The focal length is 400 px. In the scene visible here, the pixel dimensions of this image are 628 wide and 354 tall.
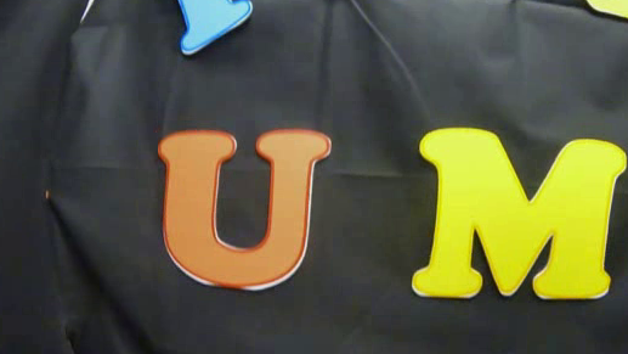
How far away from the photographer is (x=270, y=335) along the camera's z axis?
21.65 inches

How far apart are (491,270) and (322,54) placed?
44.8 centimetres

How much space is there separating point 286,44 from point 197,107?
180 millimetres

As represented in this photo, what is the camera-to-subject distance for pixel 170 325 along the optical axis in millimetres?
579

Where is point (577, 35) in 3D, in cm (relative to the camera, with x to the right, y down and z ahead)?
(40.3, -28.1, 47.6)

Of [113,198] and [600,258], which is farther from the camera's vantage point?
[113,198]

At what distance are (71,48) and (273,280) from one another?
0.65m

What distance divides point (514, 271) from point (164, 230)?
21.43 inches

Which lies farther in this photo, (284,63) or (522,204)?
(284,63)

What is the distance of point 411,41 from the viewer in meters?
0.54

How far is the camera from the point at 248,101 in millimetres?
587

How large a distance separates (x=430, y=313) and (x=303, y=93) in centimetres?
41.9

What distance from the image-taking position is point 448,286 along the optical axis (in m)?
0.51

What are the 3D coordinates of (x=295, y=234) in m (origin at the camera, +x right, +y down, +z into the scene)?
(-0.027, 0.093, 0.551)

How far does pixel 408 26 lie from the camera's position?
54.1 centimetres

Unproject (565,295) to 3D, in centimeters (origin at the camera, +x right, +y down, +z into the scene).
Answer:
(38.0, 19.4, 46.7)

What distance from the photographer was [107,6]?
0.64m

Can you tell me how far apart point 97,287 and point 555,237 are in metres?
0.78

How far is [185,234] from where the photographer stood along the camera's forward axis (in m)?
0.58

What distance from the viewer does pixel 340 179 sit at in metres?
0.54
